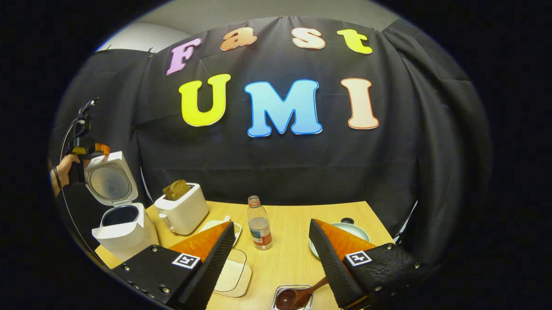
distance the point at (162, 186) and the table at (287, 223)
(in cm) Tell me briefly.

About 84.1 centimeters apart.

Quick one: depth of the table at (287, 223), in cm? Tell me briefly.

Somewhere near 50.4 centimeters.

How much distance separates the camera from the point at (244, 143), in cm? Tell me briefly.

69.3 centimeters from the camera.

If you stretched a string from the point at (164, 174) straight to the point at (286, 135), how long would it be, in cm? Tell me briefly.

It comes to 80.9 centimeters.

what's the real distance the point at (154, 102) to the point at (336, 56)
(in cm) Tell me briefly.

About 110.5 centimeters, straight-line.

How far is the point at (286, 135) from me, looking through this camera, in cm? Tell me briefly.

I'd say 66.8 centimeters.

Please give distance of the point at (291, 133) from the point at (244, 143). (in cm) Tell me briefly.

I get 22.3 centimeters.

